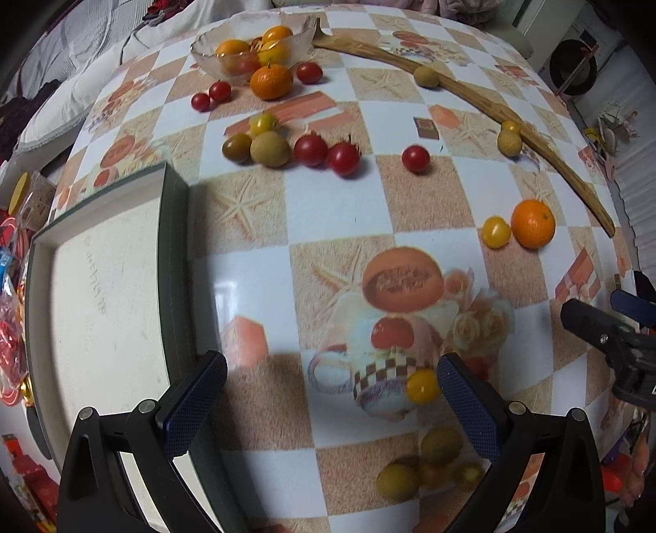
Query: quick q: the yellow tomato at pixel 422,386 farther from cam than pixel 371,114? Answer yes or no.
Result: no
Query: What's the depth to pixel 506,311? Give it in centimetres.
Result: 14.9 centimetres
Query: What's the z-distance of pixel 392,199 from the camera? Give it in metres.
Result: 0.161 metres
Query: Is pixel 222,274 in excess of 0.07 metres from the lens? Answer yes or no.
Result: yes
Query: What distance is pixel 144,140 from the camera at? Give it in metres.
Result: 0.170 metres
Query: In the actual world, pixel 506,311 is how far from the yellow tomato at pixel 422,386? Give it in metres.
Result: 0.087 metres
